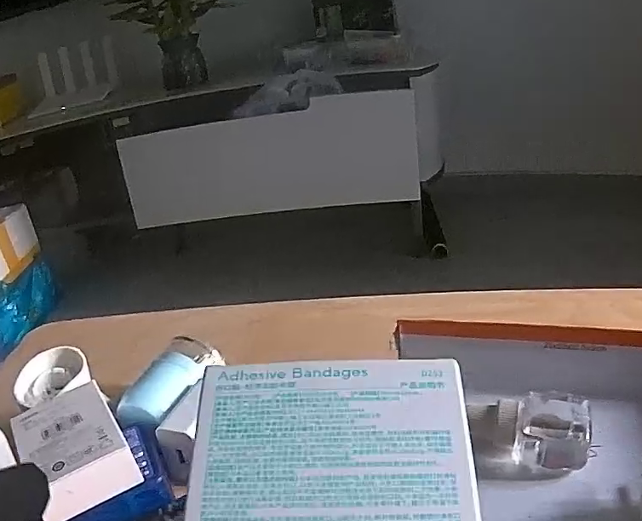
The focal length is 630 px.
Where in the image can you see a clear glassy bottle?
(554, 436)

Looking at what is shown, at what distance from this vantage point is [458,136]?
5.367 feet

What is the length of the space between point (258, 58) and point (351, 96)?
49.7 cm

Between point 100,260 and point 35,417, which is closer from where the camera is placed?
point 35,417

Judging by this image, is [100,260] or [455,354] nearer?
[455,354]

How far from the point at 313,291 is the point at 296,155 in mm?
296

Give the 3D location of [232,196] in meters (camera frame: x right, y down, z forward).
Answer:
(-0.174, -0.132, 1.265)

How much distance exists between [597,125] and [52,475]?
1618 millimetres

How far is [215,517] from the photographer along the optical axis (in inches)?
4.62

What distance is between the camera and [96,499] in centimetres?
28.2

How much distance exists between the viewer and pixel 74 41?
60.77 inches

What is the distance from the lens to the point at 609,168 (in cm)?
161.4

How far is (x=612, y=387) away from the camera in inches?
13.80

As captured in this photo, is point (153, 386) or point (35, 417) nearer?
point (35, 417)

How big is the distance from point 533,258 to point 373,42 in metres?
0.591

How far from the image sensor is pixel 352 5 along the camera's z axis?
4.701ft

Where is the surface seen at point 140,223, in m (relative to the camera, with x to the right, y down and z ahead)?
(-0.376, -0.087, 1.305)

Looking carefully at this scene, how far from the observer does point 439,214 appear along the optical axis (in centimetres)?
161.1
